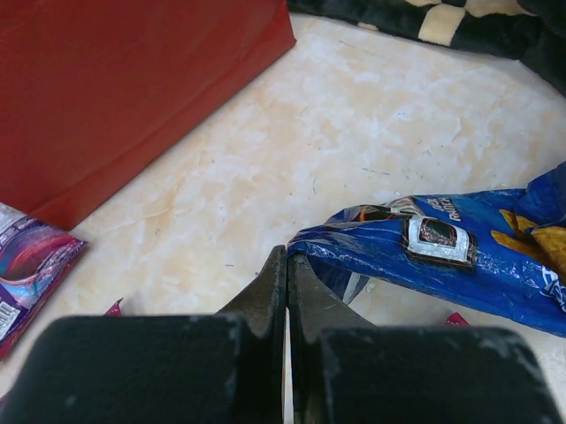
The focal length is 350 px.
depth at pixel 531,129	11.5 inches
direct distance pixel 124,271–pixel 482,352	13.1 inches
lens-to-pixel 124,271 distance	12.5 inches
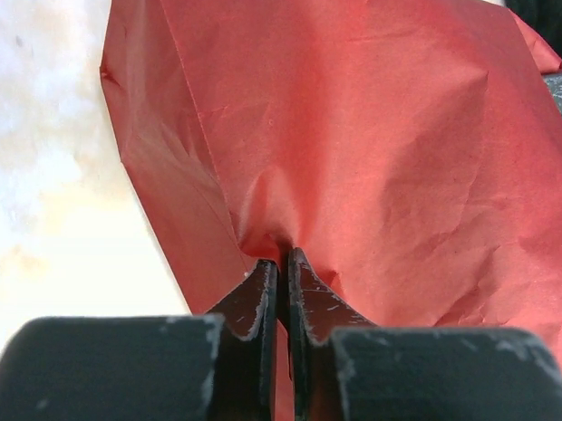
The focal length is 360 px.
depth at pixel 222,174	4.6 inches
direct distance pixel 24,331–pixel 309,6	5.6 inches
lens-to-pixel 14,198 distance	7.5 inches
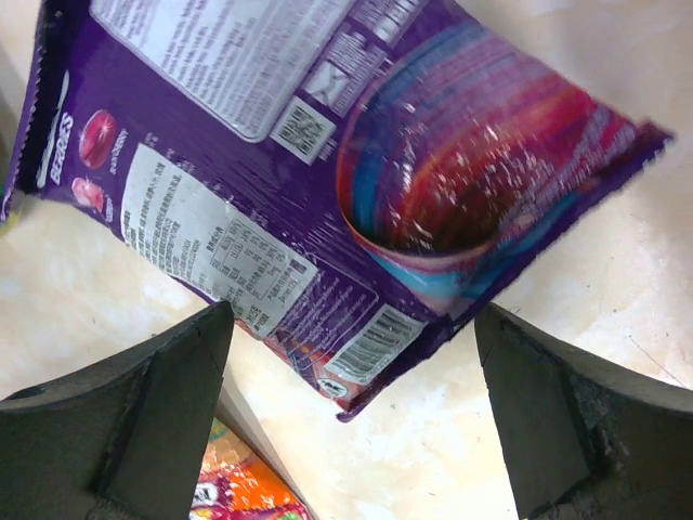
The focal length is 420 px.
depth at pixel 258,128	4.2 inches
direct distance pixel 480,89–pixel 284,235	2.4 inches
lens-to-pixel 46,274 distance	7.0 inches
